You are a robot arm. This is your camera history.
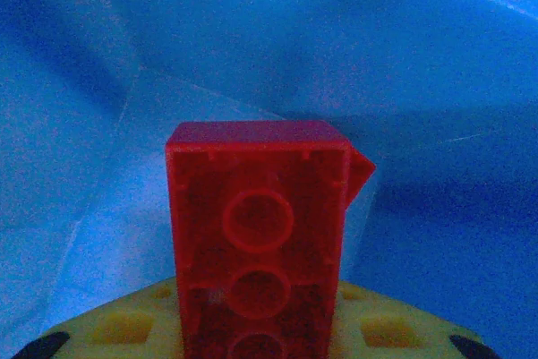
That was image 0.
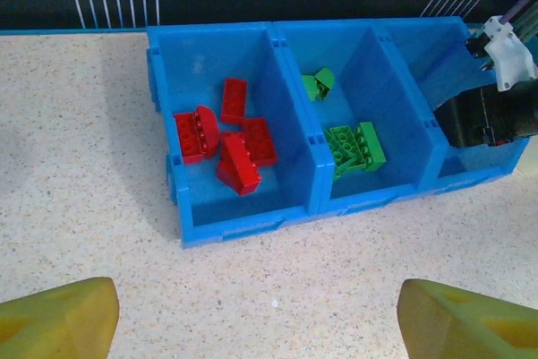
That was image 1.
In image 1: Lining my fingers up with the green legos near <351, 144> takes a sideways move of five inches right.
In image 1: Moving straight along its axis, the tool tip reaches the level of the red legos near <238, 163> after eleven inches.
